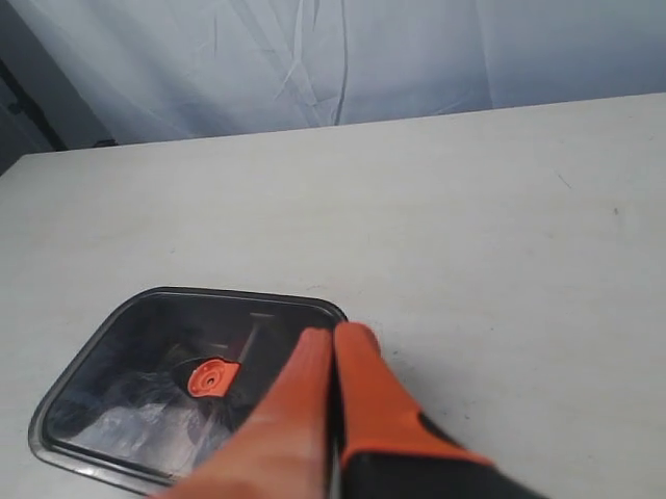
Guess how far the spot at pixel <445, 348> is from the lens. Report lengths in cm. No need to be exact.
41 centimetres
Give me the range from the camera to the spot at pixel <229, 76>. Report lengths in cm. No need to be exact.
79 centimetres
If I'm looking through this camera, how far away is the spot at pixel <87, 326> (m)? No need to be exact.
0.54 metres
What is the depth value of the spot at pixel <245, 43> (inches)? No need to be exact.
29 inches
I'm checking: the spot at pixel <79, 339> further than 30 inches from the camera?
No
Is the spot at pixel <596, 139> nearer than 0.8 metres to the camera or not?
Yes
